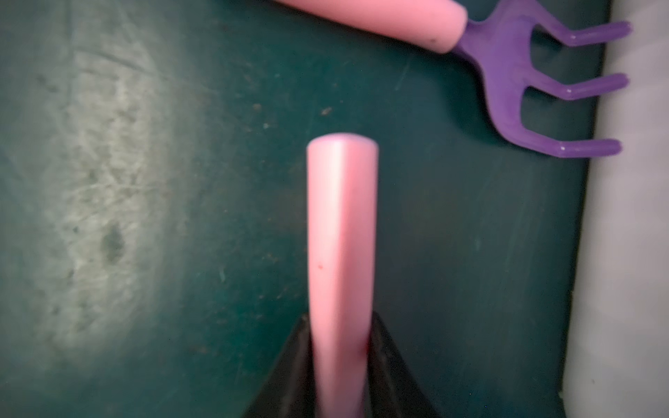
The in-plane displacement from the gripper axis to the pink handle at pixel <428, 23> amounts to 3.8 cm right and 10.5 cm up.
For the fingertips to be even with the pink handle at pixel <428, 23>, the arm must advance 5.3 cm.
